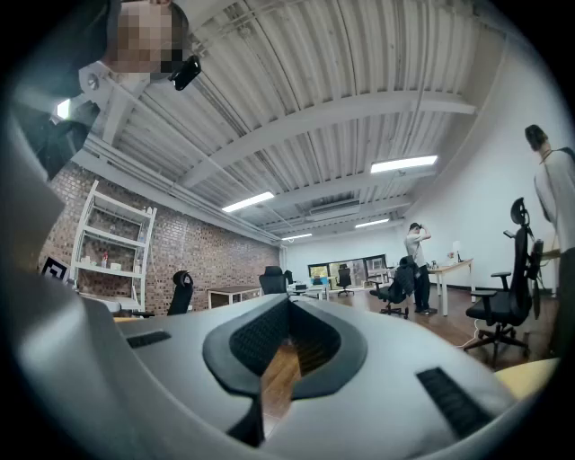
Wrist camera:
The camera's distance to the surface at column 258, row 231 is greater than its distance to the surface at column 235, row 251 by 68 centimetres.
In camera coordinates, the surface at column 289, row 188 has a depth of 306 centimetres.
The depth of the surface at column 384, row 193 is 343 centimetres.
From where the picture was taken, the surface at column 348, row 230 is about 484 centimetres away.
